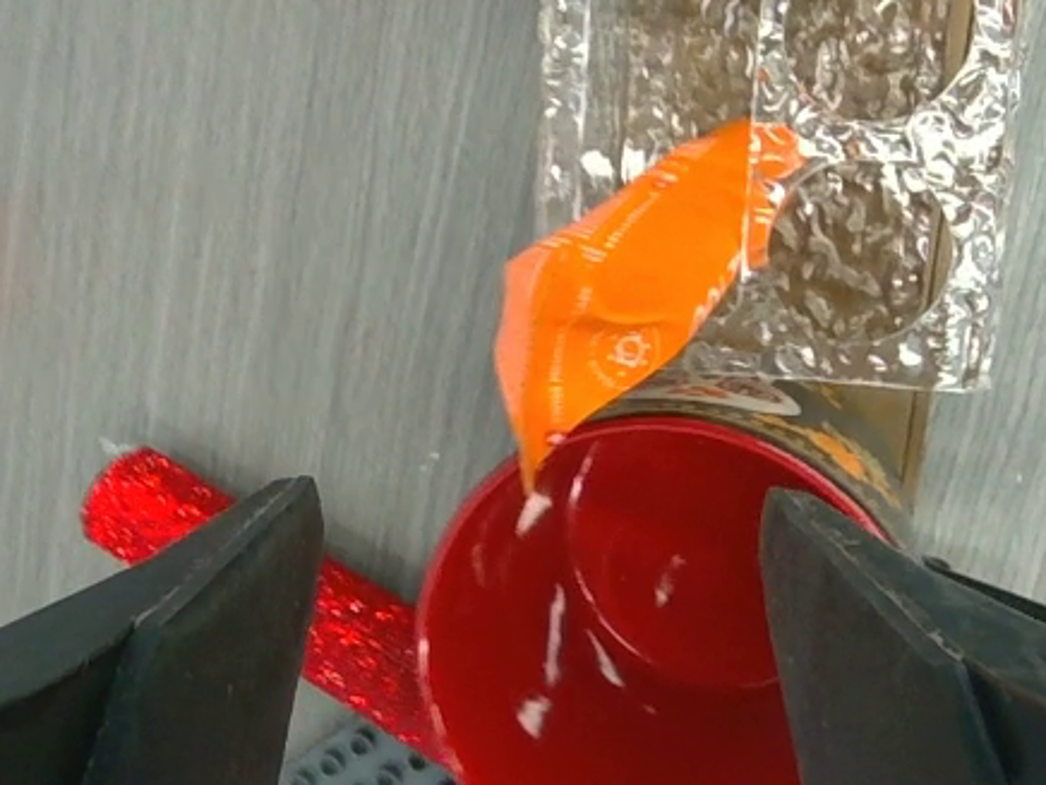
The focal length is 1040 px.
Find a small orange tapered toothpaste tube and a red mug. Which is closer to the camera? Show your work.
Small orange tapered toothpaste tube: at (615, 291), depth ≈ 18.9 cm
Red mug: at (600, 687), depth ≈ 27.9 cm
Compare the depths: 18.9 < 27.9
Closer: small orange tapered toothpaste tube
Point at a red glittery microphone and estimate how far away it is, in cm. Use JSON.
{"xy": [147, 502], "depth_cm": 35.6}
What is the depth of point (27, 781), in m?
0.069
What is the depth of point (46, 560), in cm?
41.3
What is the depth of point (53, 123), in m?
0.385
